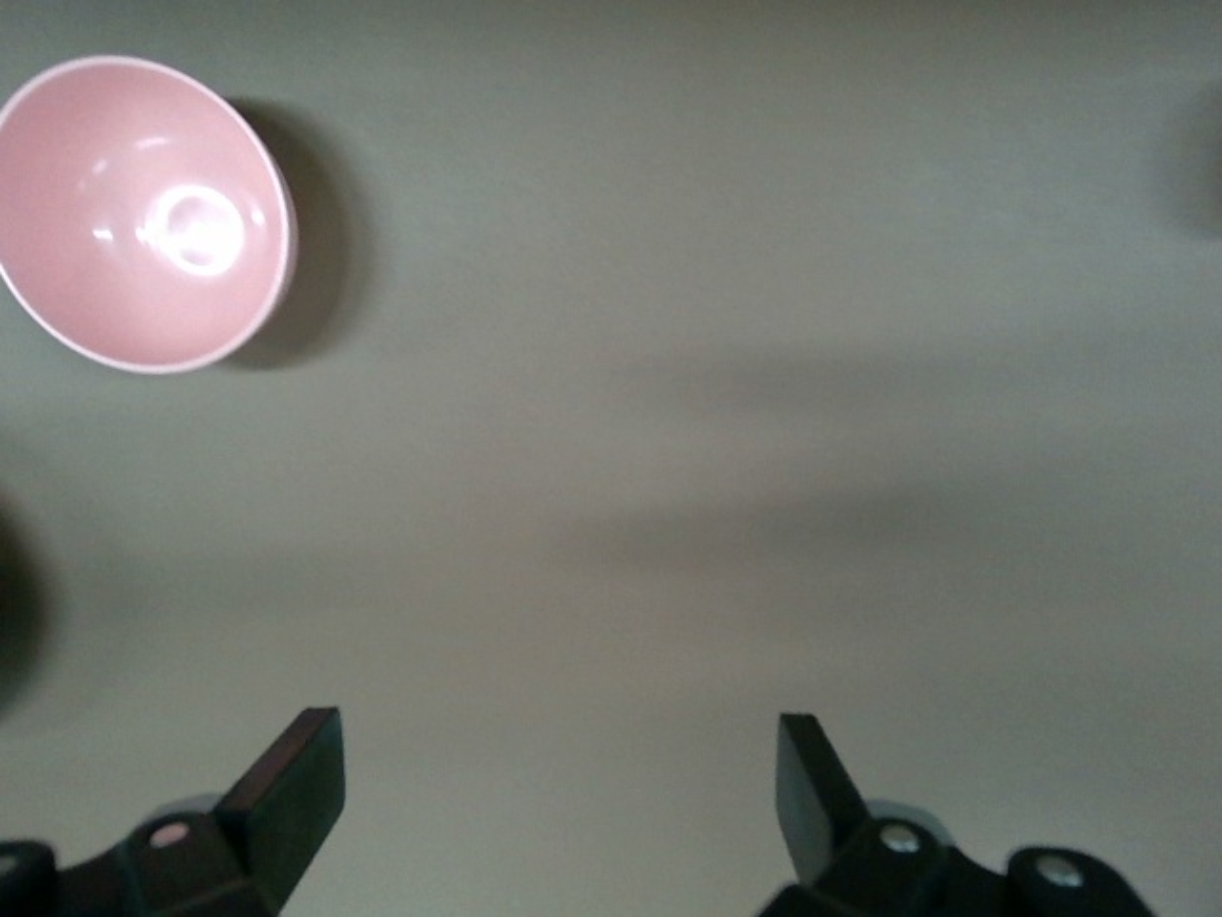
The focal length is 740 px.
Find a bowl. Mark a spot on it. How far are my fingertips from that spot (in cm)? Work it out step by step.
Where the fingertips would meet: pixel (567, 730), depth ~ 16.4 cm
Bowl: pixel (144, 213), depth ~ 36.9 cm
Forward = object depth - fingertip depth = 36.9 - 16.4 = 20.5 cm
Right of the fingertips ~ -22.7 cm
Down from the fingertips ~ -18.5 cm
Distance = sqrt(forward**2 + right**2 + down**2) = sqrt(20.5**2 + (-22.7)**2 + (-18.5)**2) = 35.7 cm
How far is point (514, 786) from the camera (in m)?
0.465
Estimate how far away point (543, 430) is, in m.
0.410
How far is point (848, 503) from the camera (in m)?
0.426
